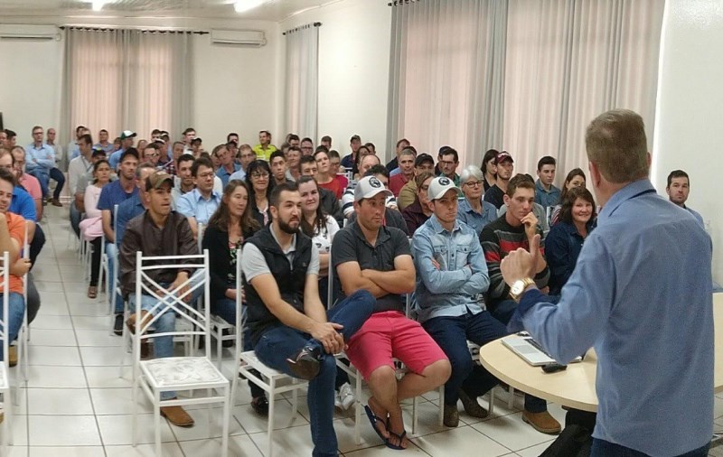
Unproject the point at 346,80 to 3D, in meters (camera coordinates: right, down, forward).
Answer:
(-0.22, -2.16, 10.86)

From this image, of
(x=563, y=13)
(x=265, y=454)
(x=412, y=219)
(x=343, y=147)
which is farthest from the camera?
(x=343, y=147)

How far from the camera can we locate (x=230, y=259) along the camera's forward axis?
4.14 metres

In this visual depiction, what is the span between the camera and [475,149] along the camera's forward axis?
26.3 feet

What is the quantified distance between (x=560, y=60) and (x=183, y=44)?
8.12 m

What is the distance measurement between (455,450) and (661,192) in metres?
3.66

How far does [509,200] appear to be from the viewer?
13.3ft

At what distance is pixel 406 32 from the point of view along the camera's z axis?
910cm

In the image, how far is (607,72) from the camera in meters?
6.42

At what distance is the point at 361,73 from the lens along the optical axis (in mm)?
10406

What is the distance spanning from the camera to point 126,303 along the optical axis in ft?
13.9

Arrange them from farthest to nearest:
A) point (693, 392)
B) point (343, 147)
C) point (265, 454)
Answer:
point (343, 147)
point (265, 454)
point (693, 392)

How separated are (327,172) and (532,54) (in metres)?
2.47

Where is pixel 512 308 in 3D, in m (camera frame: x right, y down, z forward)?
(0.81, 0.43, 3.96)

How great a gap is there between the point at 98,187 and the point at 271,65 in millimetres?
7790

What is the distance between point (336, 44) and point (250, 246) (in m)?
8.14

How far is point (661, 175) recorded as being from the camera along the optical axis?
240 inches

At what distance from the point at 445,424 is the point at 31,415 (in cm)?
202

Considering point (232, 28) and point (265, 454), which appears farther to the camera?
point (232, 28)

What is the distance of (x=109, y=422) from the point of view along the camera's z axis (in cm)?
357

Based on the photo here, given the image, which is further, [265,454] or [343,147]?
[343,147]

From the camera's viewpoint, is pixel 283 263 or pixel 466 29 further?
pixel 466 29

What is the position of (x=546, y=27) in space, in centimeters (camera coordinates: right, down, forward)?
(177, -192, 711)
